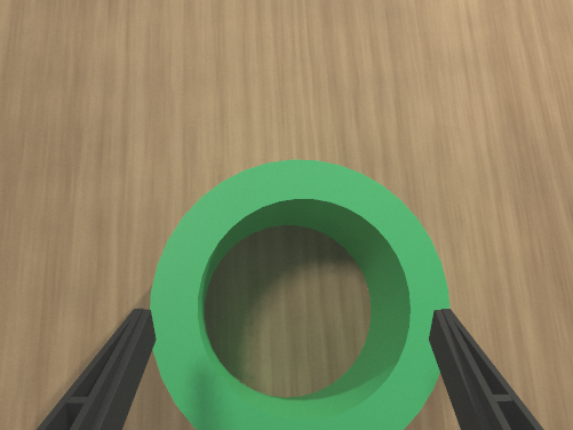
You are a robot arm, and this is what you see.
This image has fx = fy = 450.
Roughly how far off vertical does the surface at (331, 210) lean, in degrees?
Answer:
0°.
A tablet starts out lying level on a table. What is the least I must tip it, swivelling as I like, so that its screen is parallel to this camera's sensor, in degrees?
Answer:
15°.
